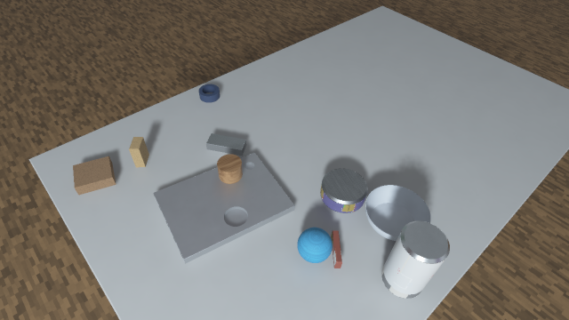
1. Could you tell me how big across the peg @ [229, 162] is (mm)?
45 millimeters.
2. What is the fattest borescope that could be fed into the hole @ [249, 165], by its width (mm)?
20 millimeters.
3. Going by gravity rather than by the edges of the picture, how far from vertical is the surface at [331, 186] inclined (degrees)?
90 degrees.
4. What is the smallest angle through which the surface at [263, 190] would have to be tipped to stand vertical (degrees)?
90 degrees.
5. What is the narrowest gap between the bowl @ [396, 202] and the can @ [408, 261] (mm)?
18 millimeters.
